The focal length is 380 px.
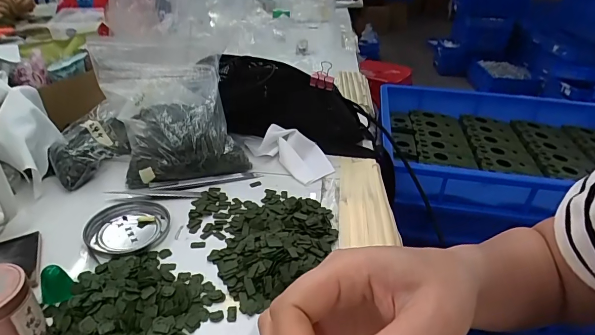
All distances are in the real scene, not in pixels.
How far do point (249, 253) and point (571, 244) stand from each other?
26.4 centimetres

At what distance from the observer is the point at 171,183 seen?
0.445 m

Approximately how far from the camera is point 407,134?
77.3 cm

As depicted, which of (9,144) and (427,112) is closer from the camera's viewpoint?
(9,144)

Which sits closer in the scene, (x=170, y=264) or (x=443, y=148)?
(x=170, y=264)

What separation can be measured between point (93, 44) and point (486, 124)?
2.442 feet

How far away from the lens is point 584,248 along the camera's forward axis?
28.2 cm

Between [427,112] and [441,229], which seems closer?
[441,229]

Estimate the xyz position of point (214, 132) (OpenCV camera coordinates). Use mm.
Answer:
(-102, -43, 464)

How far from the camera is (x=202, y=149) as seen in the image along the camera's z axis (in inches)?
17.88

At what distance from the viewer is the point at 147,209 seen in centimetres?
41.4

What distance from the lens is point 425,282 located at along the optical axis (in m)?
0.187

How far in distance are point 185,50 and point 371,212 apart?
31.8cm

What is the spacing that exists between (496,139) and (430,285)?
66.6 centimetres

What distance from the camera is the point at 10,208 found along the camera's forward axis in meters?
0.345

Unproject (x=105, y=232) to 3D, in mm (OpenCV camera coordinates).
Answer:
(-195, 66, 385)

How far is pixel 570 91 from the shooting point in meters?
2.358

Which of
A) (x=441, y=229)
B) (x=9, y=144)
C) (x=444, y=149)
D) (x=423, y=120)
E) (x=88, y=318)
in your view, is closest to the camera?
(x=88, y=318)

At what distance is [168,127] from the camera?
17.48 inches

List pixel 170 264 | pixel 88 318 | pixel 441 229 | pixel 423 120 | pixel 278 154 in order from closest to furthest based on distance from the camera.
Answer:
pixel 88 318 → pixel 170 264 → pixel 278 154 → pixel 441 229 → pixel 423 120

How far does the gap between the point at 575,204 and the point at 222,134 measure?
0.368m

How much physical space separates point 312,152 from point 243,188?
11.5 centimetres

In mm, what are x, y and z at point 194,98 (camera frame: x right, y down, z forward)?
(-130, -86, 474)
